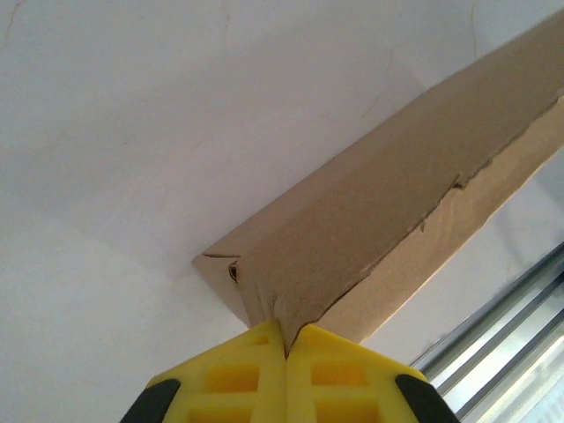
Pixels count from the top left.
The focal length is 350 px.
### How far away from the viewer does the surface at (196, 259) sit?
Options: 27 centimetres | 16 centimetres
27 centimetres

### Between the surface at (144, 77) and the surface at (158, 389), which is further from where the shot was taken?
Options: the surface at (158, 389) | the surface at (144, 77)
the surface at (144, 77)

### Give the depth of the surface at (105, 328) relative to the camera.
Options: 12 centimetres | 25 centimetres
25 centimetres

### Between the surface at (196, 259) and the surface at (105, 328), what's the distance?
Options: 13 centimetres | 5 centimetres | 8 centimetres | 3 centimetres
8 centimetres

